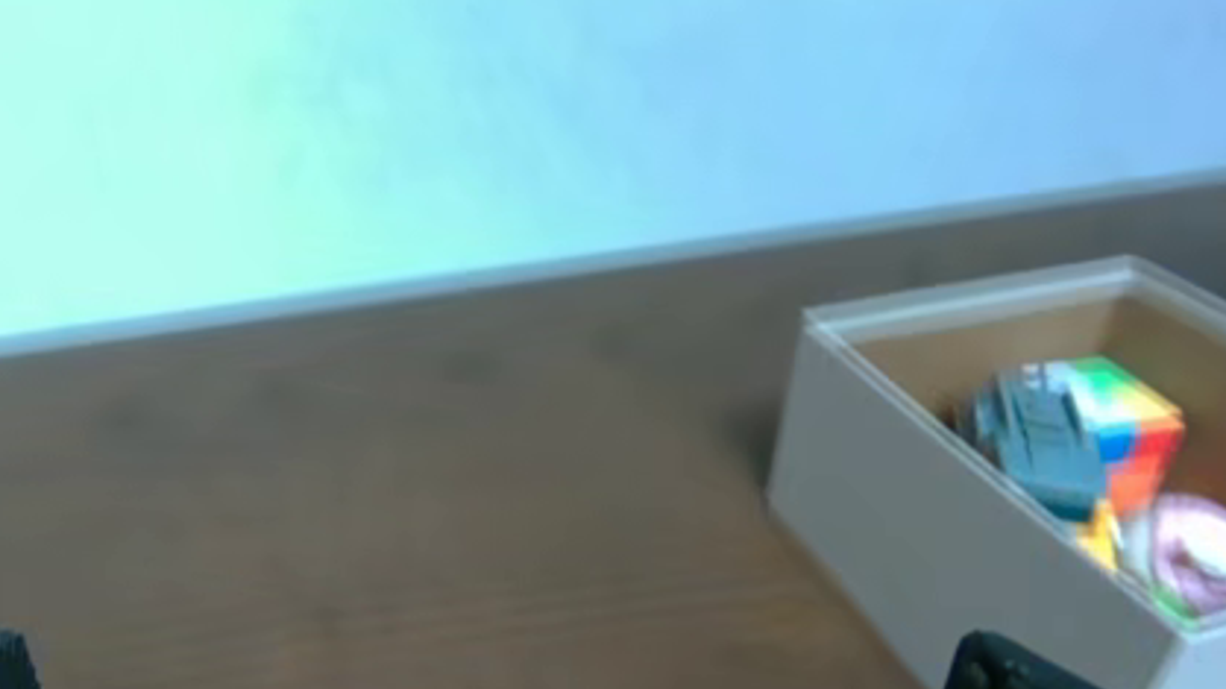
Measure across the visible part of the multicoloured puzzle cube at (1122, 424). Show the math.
True span ≈ 6.6 cm
Edge pixels: (1081, 359), (1160, 483)
Span in the image = √((1160 − 1081)² + (483 − 359)²) = 147 px
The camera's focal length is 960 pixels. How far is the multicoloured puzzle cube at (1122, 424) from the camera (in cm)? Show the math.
Distance from the camera = focal length × true span ÷ span in the image = 960 × 6.6 ÷ 147 = 43.1 cm
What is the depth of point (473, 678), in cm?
37.1
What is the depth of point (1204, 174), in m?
0.830
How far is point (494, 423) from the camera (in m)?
0.514
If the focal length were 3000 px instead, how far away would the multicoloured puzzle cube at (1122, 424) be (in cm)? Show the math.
Distance from the camera = focal length × true span ÷ span in the image = 3000 × 6.6 ÷ 147 = 134.7 cm
